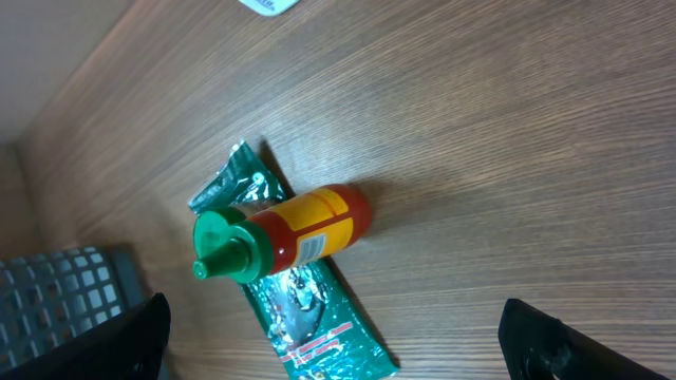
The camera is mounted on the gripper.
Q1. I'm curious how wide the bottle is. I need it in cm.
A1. 4.6 cm

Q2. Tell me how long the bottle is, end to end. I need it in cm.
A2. 17.8 cm

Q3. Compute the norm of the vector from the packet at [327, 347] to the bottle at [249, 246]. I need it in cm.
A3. 21.0 cm

